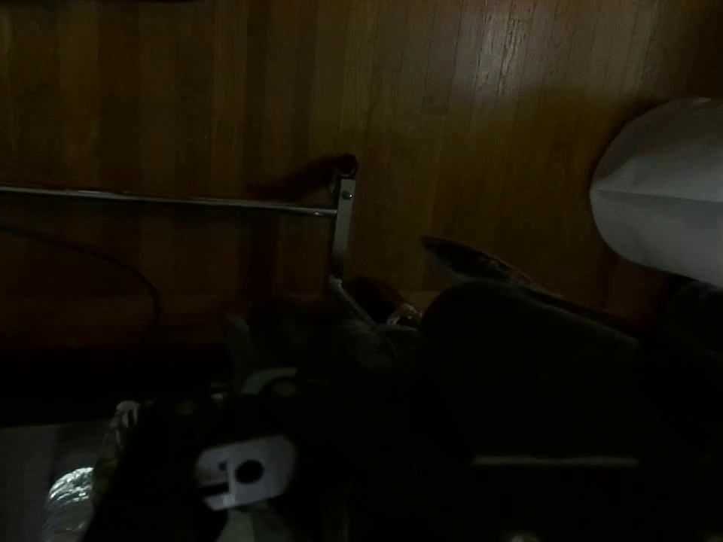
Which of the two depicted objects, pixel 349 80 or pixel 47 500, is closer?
pixel 47 500

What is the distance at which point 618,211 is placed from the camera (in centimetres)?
100.8

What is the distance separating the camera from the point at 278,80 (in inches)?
34.79

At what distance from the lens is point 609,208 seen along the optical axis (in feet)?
3.37

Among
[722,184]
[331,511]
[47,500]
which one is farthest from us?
[722,184]

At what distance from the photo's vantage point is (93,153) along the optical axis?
2.795 feet

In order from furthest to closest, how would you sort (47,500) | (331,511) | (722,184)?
(722,184)
(47,500)
(331,511)

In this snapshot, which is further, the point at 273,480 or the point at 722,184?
the point at 722,184

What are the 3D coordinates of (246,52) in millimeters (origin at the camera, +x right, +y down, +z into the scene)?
(-176, -337, 861)

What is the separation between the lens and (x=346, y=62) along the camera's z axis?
0.89 m

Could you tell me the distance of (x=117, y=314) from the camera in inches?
37.43

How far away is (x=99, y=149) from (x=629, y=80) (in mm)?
934

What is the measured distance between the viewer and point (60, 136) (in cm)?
83.3

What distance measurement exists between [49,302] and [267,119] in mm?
459

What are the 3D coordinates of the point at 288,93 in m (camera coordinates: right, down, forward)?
(-0.117, -0.285, 0.895)

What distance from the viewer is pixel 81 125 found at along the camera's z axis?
0.83m

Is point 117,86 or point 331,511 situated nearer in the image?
point 331,511

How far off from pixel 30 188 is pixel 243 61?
0.37m

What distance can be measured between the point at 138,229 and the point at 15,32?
1.028 feet

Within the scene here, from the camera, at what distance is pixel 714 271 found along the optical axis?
0.85 metres

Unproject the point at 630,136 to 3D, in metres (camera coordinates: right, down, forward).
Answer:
(0.499, -0.249, 1.005)

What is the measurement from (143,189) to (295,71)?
30.5cm

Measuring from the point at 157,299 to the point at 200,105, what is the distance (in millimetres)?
334
